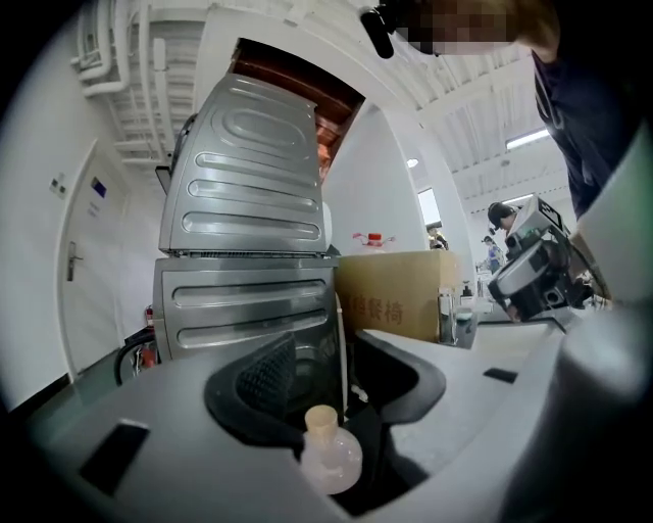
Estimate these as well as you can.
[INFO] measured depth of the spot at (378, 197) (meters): 1.2
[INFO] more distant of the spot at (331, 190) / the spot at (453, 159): spot at (453, 159)
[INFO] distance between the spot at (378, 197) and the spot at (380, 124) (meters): 0.8
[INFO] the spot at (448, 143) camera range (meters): 1.7
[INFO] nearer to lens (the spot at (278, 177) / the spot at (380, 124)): spot at (278, 177)
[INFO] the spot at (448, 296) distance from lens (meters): 0.4
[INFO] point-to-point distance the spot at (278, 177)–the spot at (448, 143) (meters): 2.8
